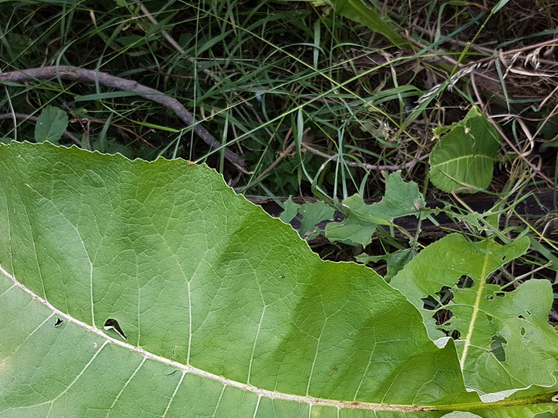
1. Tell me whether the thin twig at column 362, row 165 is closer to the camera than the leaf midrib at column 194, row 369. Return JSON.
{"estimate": false}
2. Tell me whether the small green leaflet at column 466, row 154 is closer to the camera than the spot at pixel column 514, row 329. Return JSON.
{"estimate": false}
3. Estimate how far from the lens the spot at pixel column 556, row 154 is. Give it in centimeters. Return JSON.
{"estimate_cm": 53.0}
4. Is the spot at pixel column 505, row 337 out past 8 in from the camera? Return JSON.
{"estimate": true}
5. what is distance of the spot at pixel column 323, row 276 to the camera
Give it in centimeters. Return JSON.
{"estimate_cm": 36.0}
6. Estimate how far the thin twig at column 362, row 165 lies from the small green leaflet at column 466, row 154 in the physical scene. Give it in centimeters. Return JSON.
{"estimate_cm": 7.6}
